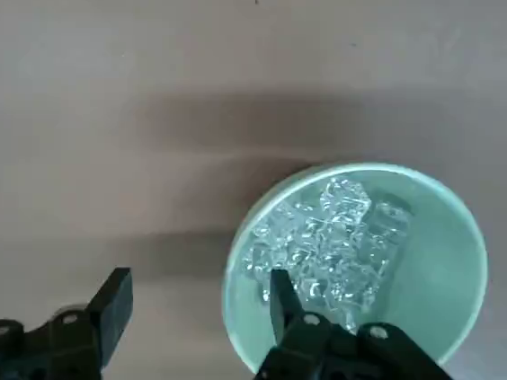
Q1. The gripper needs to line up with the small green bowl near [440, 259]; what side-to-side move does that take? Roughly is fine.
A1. Right by 0.12 metres

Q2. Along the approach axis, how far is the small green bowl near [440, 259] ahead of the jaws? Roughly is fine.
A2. 0.02 metres

